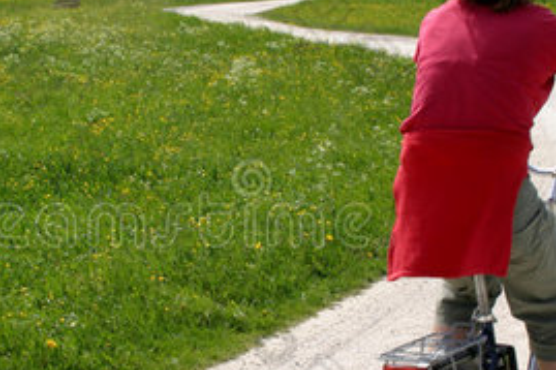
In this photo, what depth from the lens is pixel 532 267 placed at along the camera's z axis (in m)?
4.51

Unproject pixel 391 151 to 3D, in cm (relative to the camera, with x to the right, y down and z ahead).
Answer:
(141, -41, 1390)

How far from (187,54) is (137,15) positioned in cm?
1685

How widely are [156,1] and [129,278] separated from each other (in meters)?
45.4

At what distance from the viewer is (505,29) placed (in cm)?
433

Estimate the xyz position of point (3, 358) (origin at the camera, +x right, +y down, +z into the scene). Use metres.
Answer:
(-1.78, 1.13, 6.92)

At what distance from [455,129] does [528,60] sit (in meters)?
0.39

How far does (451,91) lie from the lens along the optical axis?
4.25 metres

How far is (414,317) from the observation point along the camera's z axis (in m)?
8.23

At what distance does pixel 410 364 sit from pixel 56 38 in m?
24.0

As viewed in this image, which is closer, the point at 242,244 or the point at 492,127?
the point at 492,127

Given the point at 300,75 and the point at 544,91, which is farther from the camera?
the point at 300,75

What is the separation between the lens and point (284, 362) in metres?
7.33

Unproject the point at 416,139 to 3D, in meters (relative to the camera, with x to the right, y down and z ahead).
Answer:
(0.53, -0.18, 4.33)

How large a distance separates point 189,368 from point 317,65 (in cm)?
1569

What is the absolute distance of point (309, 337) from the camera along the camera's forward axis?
25.7 ft

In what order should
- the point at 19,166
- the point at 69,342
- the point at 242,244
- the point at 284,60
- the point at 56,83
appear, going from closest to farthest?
the point at 69,342
the point at 242,244
the point at 19,166
the point at 56,83
the point at 284,60

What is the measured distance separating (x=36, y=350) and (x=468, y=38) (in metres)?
3.96

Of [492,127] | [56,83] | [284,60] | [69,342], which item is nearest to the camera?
[492,127]

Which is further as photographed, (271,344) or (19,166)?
(19,166)

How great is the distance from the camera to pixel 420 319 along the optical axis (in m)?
8.18

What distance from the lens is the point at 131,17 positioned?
39101 mm

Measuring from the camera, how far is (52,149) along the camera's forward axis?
12936 mm
